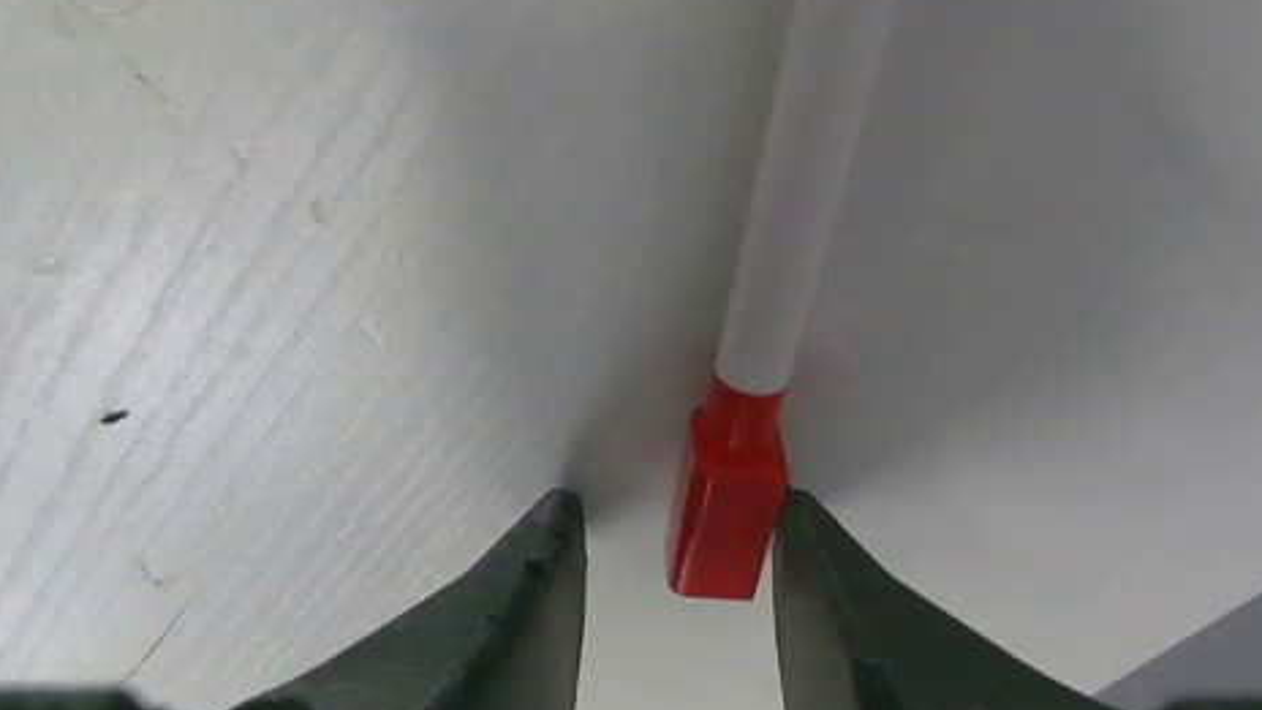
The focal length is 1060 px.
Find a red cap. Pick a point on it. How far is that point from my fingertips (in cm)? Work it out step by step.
Where the fingertips would meet: at (679, 508), depth ≈ 14.9 cm
Red cap: at (730, 496), depth ≈ 13.6 cm
Ahead = object depth - fingertip depth = 13.6 - 14.9 = -1.3 cm
Right of the fingertips ≈ 0.7 cm
Down from the fingertips ≈ -0.3 cm
Straight-line distance = √(ahead² + right² + down²) = √((-1.3)² + 0.7² + (-0.3)²) = 1.5 cm
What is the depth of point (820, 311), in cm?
13.2
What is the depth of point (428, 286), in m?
0.13
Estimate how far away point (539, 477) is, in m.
0.15
